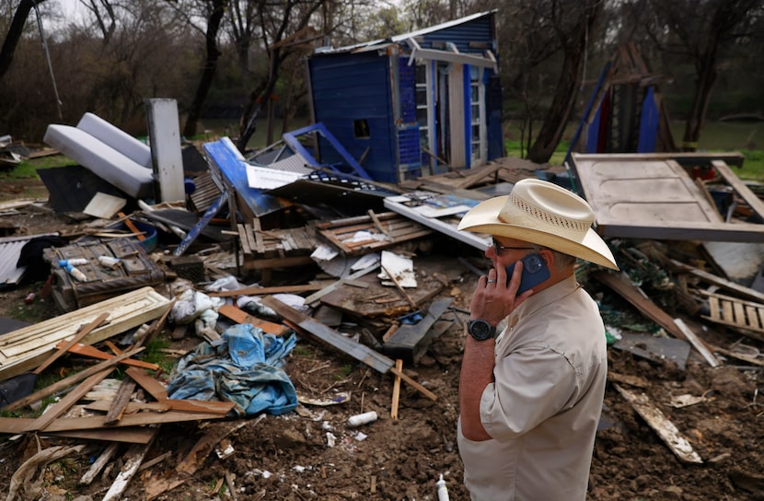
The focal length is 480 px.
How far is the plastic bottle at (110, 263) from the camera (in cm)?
684.0
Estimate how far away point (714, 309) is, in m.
6.781
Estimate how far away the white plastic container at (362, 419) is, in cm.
454.7
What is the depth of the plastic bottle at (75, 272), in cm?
630.9
